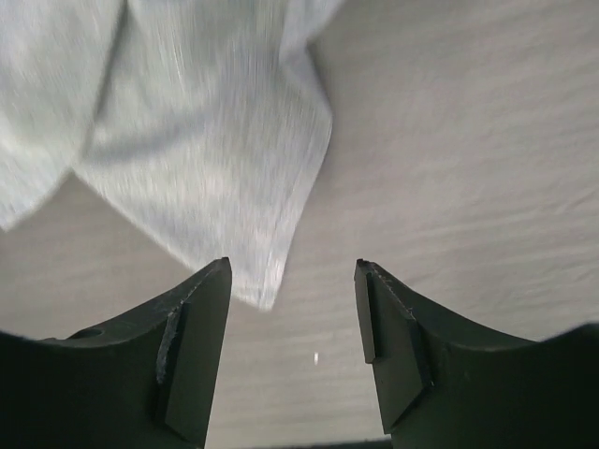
The spot at (21, 301) is how far from the camera? Reply in plain English.
Close to 258mm.

Estimate how far from the lens the spot at (109, 208) is. Reply in plain English.
Somewhere near 221mm.

Does the camera see the spot at (404, 213) at a greater distance than the spot at (158, 17)? (Y/N)
Y

How far is the spot at (21, 301) to the spot at (404, 213)? Reply in plain English.
Best guess: 270mm.

Of the spot at (304, 428) and the spot at (207, 399), which is a longer way from the camera? Reply in plain English.
That's the spot at (304, 428).

